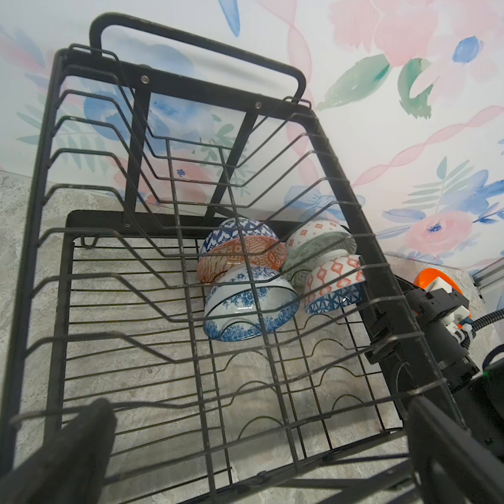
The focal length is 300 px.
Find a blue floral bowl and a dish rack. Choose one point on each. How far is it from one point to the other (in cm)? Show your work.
Blue floral bowl: pixel (230, 323), depth ≈ 35.7 cm
Dish rack: pixel (237, 417), depth ≈ 33.4 cm
Difference in the image plane ≈ 9.2 cm
Depth difference = 35.7 - 33.4 = 2.3 cm
Straight-line distance = √(difference in the image plane² + depth difference²) = √(9.2² + 2.3²) = 9.5 cm
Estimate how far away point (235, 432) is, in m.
0.326
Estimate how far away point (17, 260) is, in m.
0.349
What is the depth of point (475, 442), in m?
0.072
